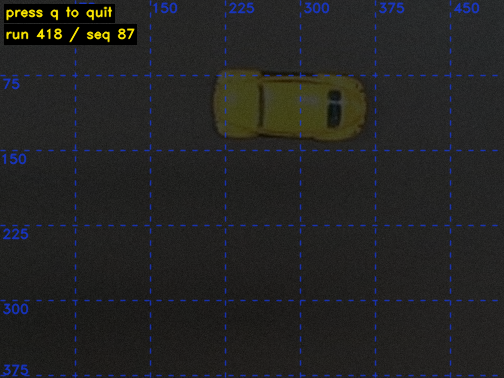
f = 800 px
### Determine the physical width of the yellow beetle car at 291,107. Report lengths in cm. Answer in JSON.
{"value_cm": 4.3}

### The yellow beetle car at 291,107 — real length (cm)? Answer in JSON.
{"value_cm": 10.5}

